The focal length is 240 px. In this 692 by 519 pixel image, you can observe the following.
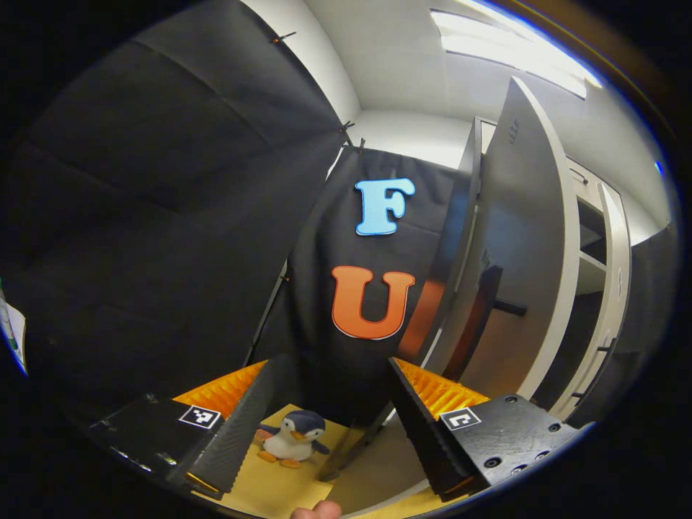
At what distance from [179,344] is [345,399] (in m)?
0.73

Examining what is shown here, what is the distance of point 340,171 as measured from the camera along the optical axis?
117.2cm

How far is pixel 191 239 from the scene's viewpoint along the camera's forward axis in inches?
21.62

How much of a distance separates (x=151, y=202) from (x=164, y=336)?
45.7cm

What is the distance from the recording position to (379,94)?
1664 millimetres

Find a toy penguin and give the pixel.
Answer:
(292, 436)

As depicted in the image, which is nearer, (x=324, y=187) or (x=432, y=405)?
(x=432, y=405)

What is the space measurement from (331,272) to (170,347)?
734mm

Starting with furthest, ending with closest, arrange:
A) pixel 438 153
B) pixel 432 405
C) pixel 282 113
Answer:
pixel 438 153 → pixel 282 113 → pixel 432 405

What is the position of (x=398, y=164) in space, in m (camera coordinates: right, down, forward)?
(0.296, -0.605, 1.174)

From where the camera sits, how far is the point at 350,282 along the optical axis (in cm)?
98.1

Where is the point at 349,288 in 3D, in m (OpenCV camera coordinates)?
(0.017, 0.142, 0.976)

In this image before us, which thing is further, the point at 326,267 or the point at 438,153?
the point at 438,153

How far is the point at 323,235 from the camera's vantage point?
1.07m

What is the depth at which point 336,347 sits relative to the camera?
0.92m

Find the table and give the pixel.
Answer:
(274,486)

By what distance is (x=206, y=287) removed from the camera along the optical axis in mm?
648

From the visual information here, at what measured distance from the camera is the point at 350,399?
845 mm

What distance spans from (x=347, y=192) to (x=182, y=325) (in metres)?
1.00
